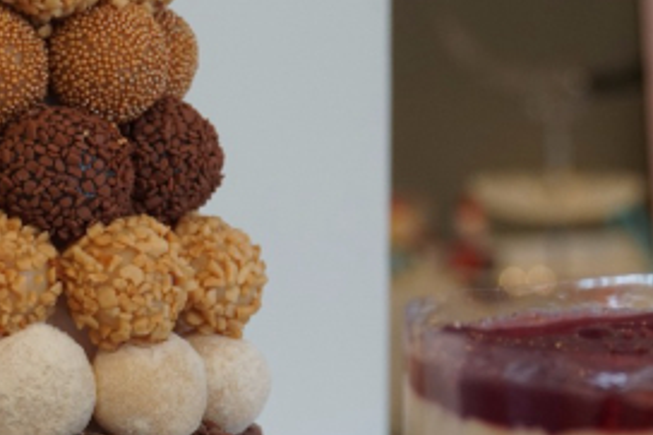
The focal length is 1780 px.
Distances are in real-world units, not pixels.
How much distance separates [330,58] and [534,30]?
2.14m

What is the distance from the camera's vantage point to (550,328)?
597 mm

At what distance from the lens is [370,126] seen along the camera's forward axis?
1074 millimetres

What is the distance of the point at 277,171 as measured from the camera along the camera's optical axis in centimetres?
104

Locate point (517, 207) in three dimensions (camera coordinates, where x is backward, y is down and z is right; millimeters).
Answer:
(-2981, -16, 318)

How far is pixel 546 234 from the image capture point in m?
3.08

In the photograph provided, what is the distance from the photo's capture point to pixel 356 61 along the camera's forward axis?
1.07 m

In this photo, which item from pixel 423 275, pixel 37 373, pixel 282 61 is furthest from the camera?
pixel 423 275

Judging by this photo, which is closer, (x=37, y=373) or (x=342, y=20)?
(x=37, y=373)

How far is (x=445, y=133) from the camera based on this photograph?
10.1 ft

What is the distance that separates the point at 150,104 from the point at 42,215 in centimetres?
7

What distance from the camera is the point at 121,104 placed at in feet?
2.16

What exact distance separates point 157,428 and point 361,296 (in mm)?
436

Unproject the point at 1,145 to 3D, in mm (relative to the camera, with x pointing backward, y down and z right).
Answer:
(-640, -26, -117)

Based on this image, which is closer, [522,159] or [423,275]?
[423,275]

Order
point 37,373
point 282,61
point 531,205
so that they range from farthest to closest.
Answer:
point 531,205, point 282,61, point 37,373

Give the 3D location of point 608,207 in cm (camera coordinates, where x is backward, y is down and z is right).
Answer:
(-307, -2, 48)

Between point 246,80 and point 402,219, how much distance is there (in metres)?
1.77

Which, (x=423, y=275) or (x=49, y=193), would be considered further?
(x=423, y=275)

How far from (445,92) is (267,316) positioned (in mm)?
2069

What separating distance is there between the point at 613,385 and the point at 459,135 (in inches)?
102

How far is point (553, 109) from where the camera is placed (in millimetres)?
3154

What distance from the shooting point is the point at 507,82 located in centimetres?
312
